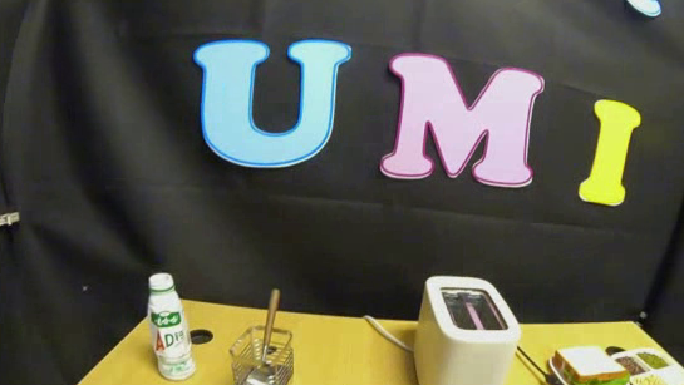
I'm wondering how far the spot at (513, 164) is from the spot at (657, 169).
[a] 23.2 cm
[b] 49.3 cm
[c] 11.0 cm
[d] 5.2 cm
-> b
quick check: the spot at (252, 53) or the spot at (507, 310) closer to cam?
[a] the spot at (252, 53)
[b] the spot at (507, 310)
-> b
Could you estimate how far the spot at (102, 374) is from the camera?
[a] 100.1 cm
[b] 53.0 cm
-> b
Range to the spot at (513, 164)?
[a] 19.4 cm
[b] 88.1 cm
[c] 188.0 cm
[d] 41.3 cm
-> b
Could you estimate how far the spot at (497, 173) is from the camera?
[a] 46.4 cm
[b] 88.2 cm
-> b
